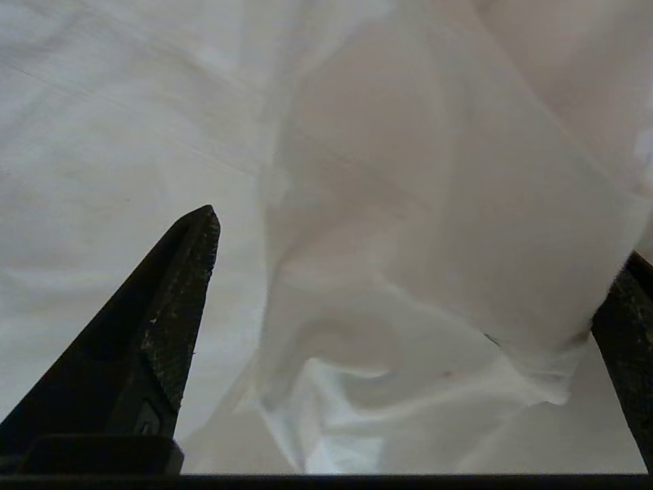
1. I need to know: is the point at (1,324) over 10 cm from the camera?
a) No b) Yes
b
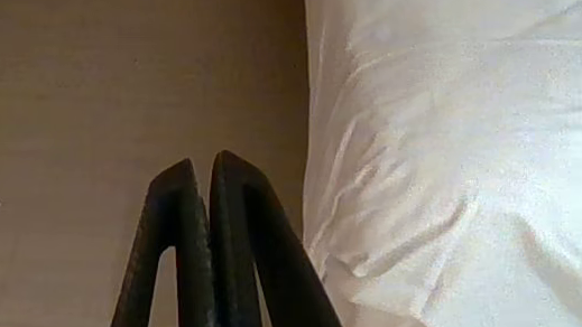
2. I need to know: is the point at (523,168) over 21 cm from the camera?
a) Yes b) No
a
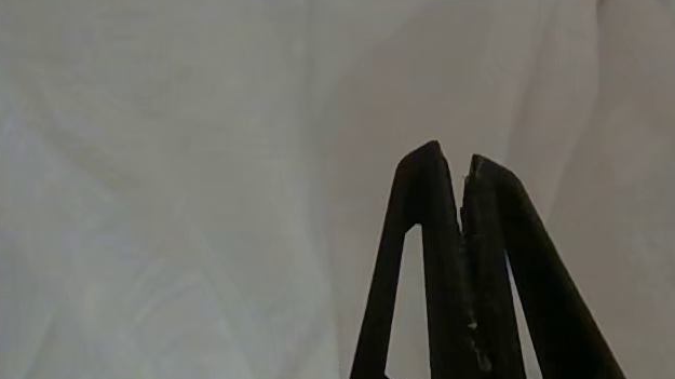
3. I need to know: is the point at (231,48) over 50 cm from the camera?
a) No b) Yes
a
